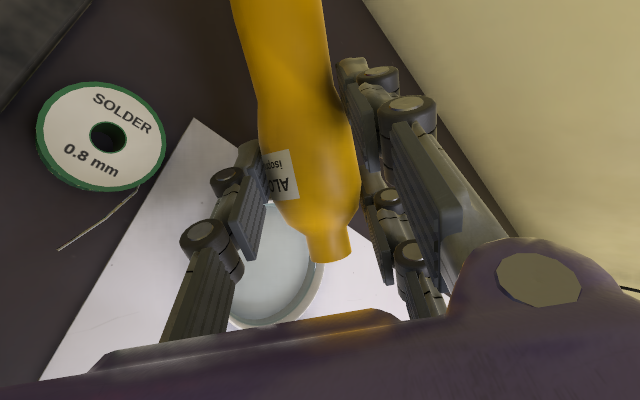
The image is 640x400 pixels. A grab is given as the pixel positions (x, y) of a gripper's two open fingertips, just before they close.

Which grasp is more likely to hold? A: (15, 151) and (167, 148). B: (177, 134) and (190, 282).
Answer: A

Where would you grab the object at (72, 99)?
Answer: [[2, 170], [178, 159]]

